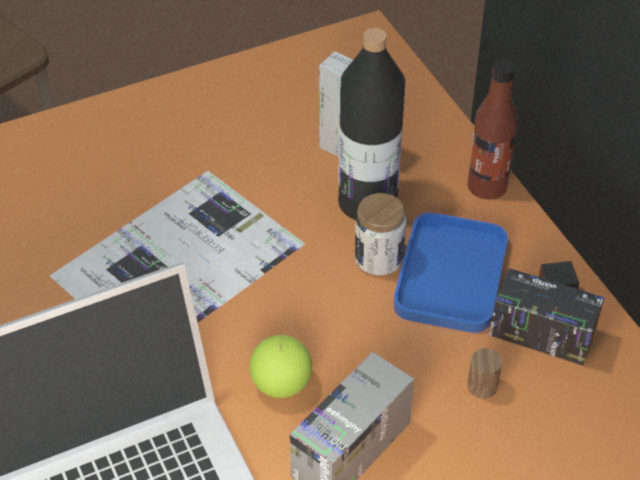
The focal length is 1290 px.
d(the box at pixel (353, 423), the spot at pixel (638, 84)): 2.5ft.
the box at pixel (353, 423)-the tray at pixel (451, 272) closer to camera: The box.
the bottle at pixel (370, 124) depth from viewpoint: 5.7ft.
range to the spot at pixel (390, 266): 5.9ft.
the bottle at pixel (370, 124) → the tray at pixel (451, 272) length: 0.8ft.
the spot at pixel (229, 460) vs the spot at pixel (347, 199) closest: The spot at pixel (229, 460).
